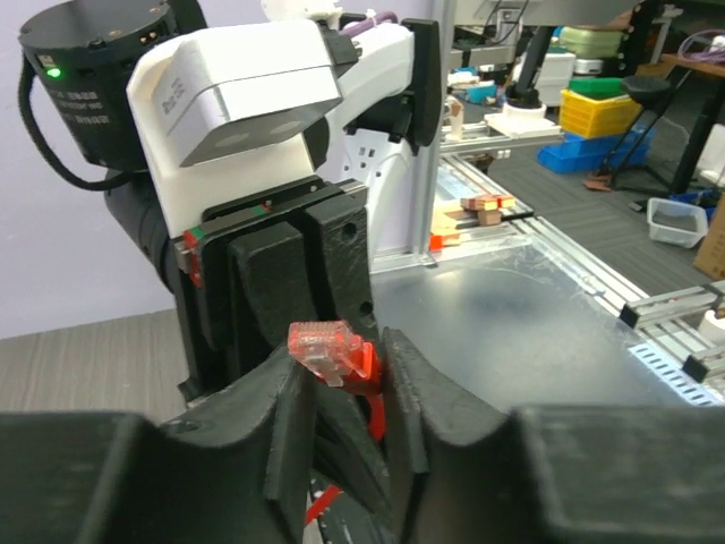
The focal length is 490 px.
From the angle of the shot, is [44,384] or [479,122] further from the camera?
[479,122]

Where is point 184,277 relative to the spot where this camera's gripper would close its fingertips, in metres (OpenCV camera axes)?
(-0.056, -0.017, 0.015)

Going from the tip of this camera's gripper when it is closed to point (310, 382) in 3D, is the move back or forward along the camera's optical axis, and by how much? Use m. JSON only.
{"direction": "back", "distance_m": 0.039}

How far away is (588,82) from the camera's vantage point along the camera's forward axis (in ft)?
11.053

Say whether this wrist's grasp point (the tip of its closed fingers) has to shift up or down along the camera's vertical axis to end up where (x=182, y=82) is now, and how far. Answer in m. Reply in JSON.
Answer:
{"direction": "up", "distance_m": 0.068}

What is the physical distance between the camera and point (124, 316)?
0.724 m

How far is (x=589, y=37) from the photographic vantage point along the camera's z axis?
434.2 cm

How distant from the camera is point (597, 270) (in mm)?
837

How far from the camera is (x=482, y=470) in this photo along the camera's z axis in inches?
1.51

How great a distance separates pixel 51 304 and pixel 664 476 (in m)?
0.802

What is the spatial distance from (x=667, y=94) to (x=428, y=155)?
3.016 m

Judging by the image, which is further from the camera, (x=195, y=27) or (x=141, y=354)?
(x=141, y=354)

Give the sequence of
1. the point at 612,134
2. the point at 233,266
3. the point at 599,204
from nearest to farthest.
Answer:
the point at 233,266 → the point at 599,204 → the point at 612,134

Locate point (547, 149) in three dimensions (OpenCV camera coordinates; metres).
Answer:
(1.354, -0.898, 3.588)

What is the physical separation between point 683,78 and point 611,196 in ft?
2.655

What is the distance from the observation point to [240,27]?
0.123 metres

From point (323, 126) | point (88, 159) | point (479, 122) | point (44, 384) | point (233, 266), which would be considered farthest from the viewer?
point (479, 122)

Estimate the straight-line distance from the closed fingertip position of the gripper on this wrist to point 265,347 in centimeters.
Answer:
4.0

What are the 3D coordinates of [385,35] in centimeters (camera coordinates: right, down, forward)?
(1.9, -19.2, 39.8)

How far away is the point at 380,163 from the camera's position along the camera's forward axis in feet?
1.568

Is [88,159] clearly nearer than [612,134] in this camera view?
Yes

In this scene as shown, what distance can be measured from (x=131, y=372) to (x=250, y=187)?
1.778ft

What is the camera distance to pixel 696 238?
8.643ft

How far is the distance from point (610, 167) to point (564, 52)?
1387 mm

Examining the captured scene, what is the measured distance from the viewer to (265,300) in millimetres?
157

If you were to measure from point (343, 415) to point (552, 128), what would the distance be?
1363 mm

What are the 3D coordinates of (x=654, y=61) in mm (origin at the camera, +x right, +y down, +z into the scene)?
(2650, -1908, 4445)
